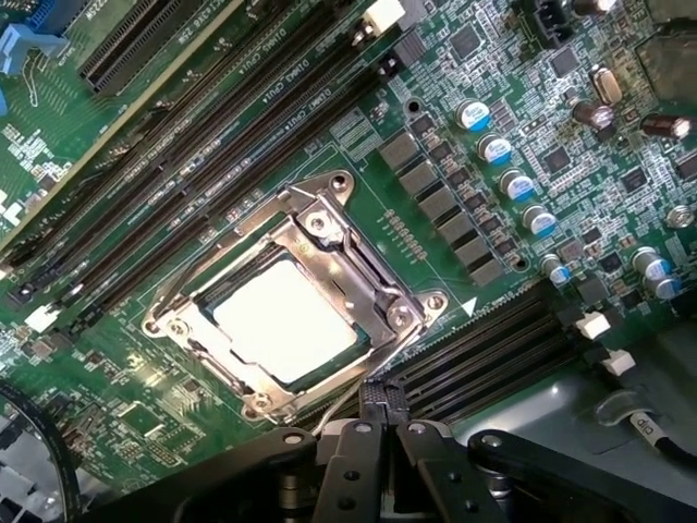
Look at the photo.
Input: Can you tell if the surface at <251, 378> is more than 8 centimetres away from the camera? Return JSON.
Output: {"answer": true}
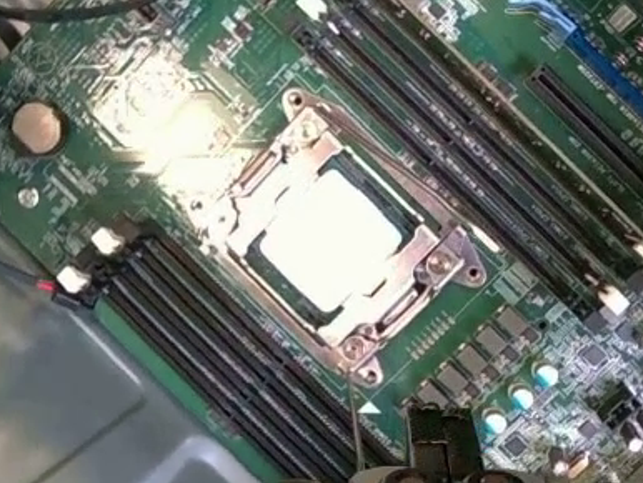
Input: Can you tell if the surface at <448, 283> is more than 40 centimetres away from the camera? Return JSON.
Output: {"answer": false}
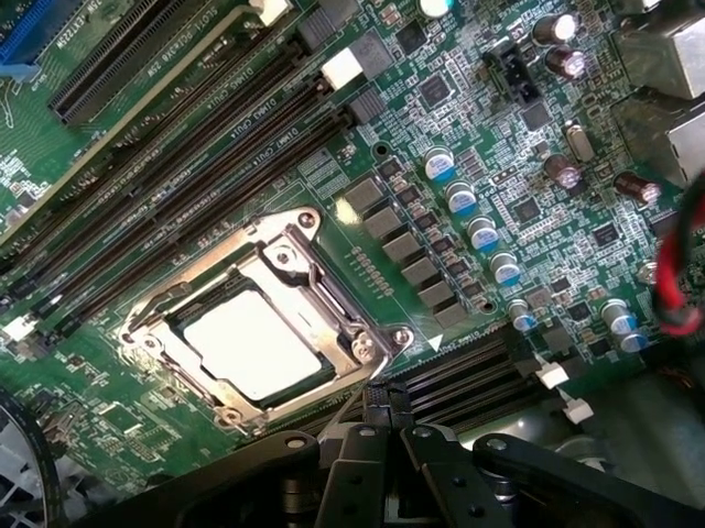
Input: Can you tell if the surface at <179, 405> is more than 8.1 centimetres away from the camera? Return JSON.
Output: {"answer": true}
